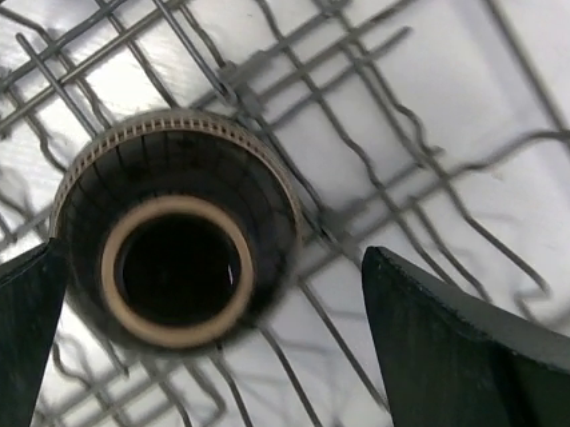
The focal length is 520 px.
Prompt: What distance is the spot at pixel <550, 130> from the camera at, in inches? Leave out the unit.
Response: 10.6

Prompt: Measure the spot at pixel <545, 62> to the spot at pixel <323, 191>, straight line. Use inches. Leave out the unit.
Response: 4.9

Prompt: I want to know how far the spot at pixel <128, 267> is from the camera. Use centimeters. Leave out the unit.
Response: 18.0

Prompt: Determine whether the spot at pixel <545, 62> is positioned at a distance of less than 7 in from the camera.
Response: No.

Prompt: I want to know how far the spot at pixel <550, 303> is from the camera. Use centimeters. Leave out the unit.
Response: 28.8

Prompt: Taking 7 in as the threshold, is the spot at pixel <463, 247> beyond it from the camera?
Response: Yes.

